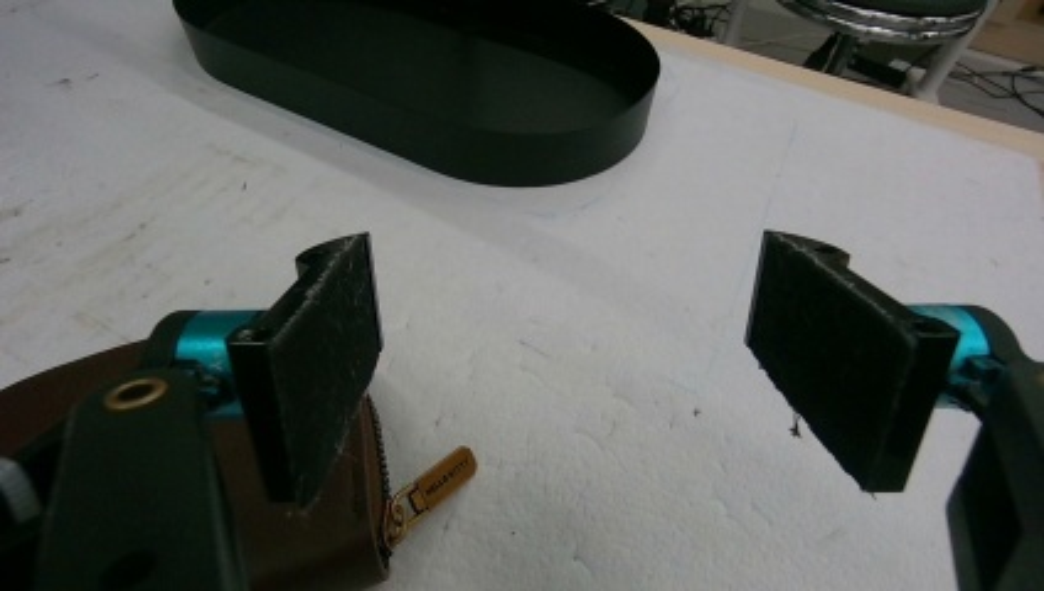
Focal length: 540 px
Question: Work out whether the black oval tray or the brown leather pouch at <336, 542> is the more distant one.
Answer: black oval tray

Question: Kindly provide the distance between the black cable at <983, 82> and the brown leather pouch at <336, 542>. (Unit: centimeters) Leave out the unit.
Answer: 236.9

